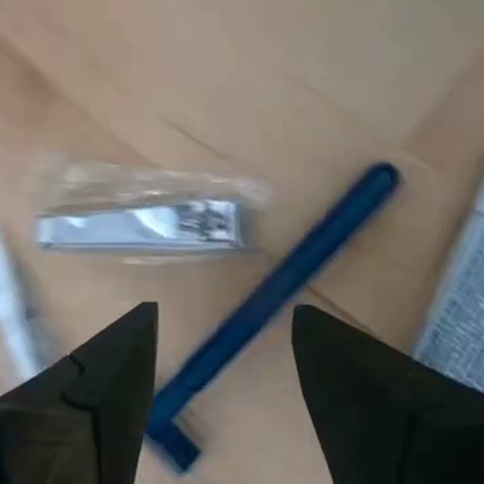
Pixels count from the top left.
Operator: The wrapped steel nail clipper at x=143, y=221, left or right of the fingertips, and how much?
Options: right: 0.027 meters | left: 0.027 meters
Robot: left: 0.027 meters
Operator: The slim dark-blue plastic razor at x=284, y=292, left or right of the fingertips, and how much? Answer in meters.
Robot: Right: 0.016 meters
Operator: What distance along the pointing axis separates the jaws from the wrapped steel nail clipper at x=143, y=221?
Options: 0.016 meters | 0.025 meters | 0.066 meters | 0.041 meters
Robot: 0.041 meters
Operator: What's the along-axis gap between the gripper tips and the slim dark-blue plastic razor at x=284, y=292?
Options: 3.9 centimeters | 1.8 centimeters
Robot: 1.8 centimeters
